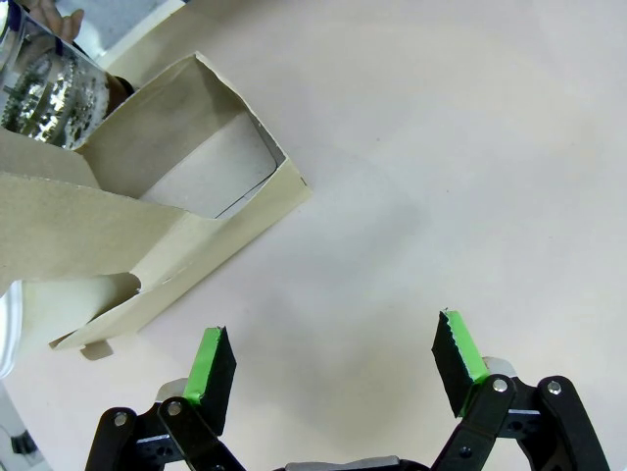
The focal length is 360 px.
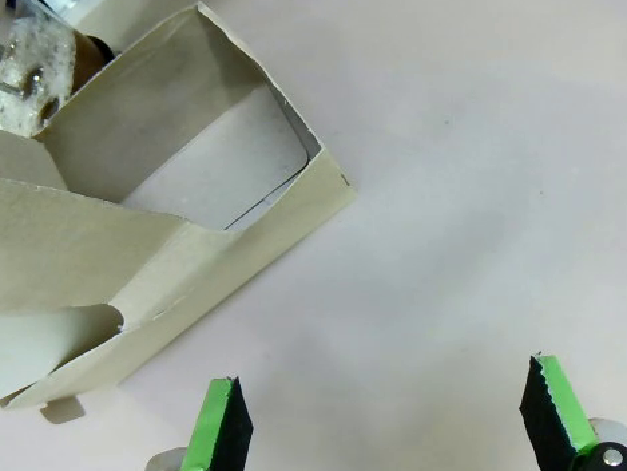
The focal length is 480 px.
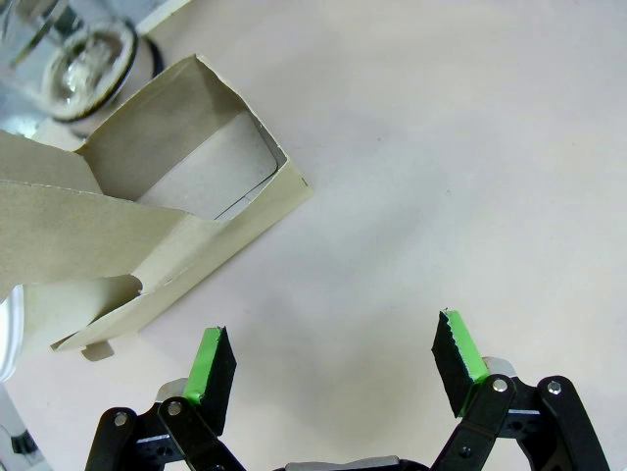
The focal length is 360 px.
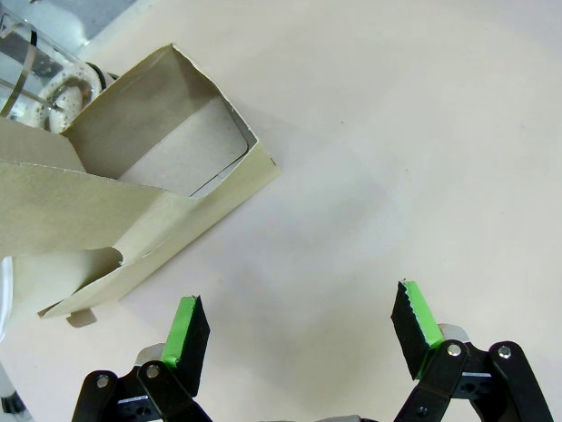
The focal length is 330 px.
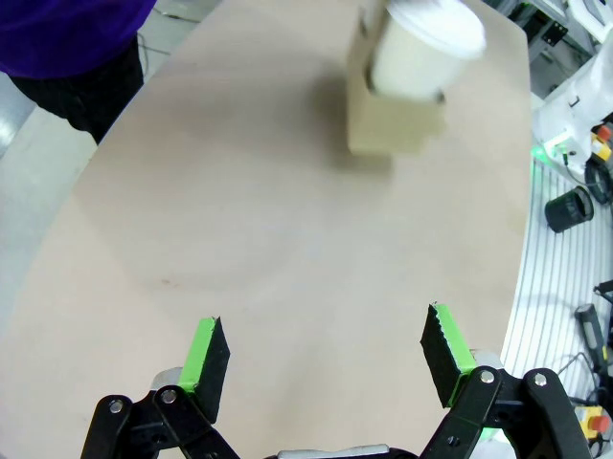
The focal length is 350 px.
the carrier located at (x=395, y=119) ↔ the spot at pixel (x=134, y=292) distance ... 342mm.
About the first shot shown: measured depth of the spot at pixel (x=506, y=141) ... 225mm.
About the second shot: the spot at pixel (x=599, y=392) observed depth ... 204mm.
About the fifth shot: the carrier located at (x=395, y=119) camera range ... 354mm.
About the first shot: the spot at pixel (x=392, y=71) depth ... 238mm.
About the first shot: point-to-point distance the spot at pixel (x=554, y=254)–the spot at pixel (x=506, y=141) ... 89mm.
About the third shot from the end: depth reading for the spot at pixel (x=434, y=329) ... 225mm.
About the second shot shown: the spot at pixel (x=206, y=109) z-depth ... 247mm.
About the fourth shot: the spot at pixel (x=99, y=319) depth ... 255mm.
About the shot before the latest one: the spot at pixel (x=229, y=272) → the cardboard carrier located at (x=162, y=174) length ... 95mm.
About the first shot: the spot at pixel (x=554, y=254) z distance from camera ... 216mm.
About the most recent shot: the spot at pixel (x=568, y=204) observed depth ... 623mm.
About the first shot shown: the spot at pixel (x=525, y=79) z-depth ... 224mm.
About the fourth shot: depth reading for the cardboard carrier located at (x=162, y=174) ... 254mm.
